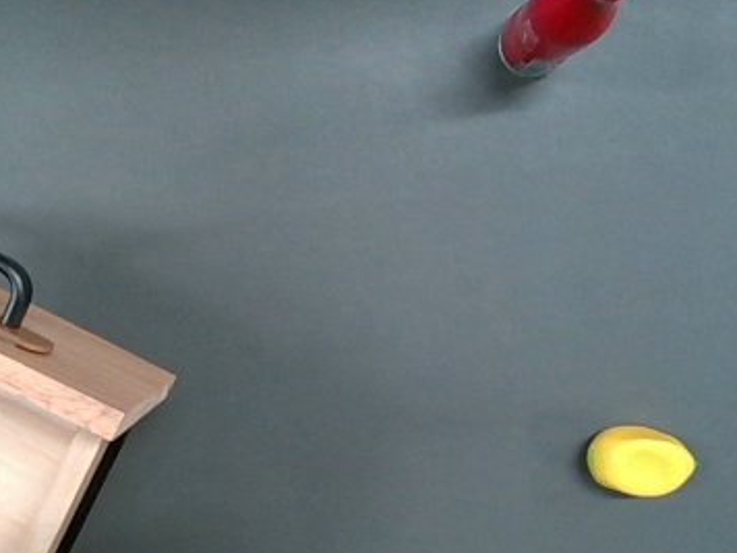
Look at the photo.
Q1. How far is the surface at (499, 297) away from the surface at (586, 398)?
A1. 0.115 metres

Q2. Distance from camera to the surface at (499, 297): does it exceed 0.3 metres? (yes/no)
A2. yes

Q3. Given 0.5 metres, is the surface at (686, 156) nearer the camera than that? (yes/no)
A3. no

Q4. From this vantage point, how far off is the surface at (156, 543)?
A4. 0.658 metres

